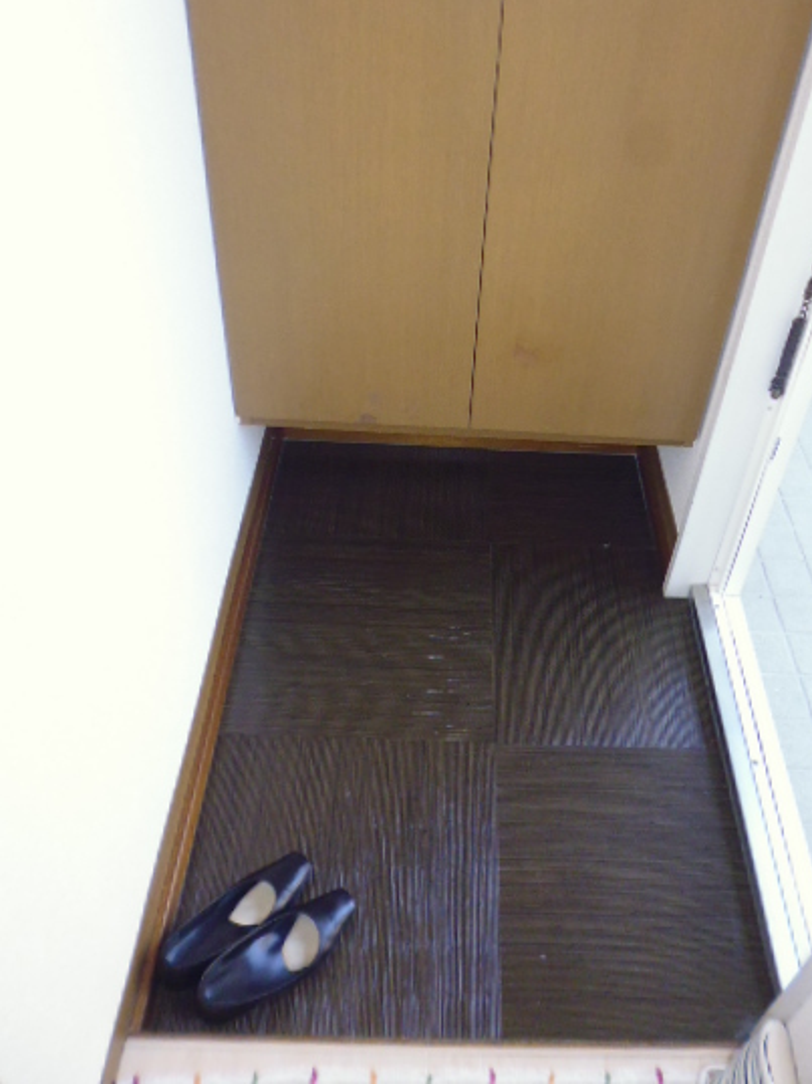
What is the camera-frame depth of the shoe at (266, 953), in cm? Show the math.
Edge pixels: (199, 1009), (355, 902)
True size across the view ≈ 25.5 cm
Size in pixels = √((355 - 199)² + (1009 - 902)²) = 189 px
Focal length ≈ 890 px
Distance = focal length · true size / size in pixels = 890 · 25.5 / 189 = 120.1 cm
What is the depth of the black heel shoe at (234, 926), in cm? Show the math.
Edge pixels: (158, 977), (306, 857)
True size across the view ≈ 27.2 cm
Size in pixels = √((306 - 158)² + (977 - 857)²) = 191 px
Distance = focal length · true size / size in pixels = 890 · 27.2 / 191 = 126.7 cm
